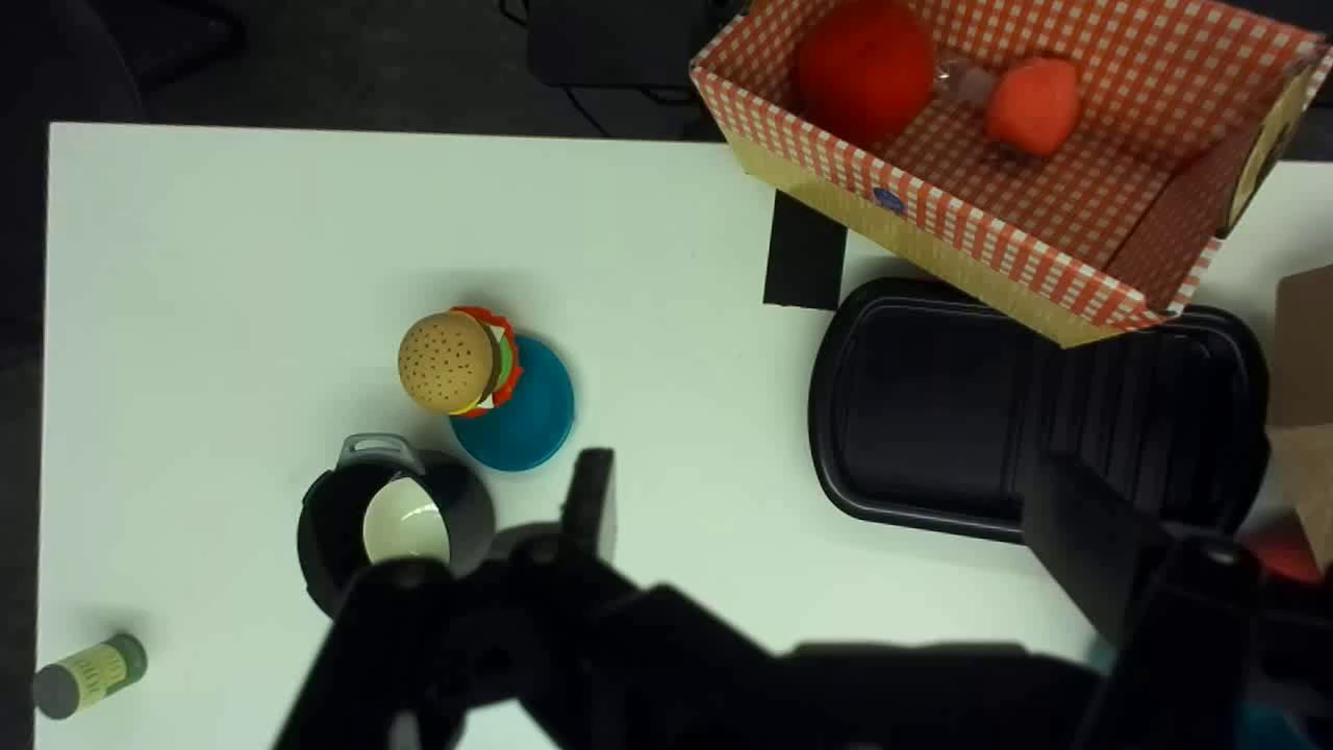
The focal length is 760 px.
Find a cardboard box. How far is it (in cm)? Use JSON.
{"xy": [1303, 350], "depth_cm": 40.1}
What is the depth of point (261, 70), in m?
1.56
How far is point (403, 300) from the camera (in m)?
0.59
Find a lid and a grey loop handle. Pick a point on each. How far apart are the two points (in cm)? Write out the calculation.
Lid: pixel (951, 397), depth: about 50.0 cm
Grey loop handle: pixel (368, 446), depth: about 53.2 cm
Gap across the image: about 39.6 cm
Depth gap = 53.2 - 50.0 = 3.2 cm
Straight-line distance = sqrt(gap across the image^2 + depth gap^2) = sqrt(39.6^2 + 3.2^2) = 39.7 cm
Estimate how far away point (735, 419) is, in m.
0.54
